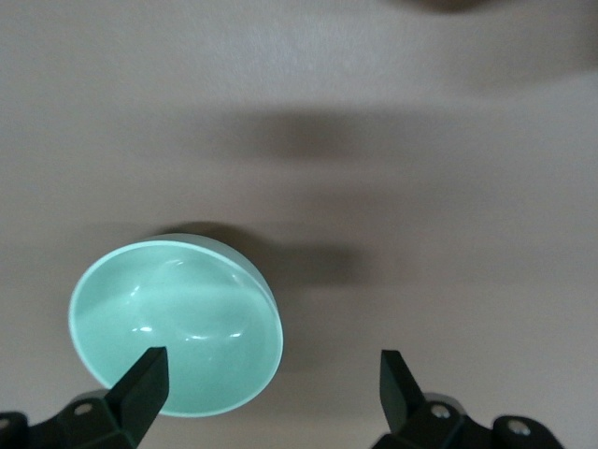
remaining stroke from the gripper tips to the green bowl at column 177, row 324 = 11.4 centimetres
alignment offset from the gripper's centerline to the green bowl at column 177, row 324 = 8.4 centimetres left, 2.9 centimetres down
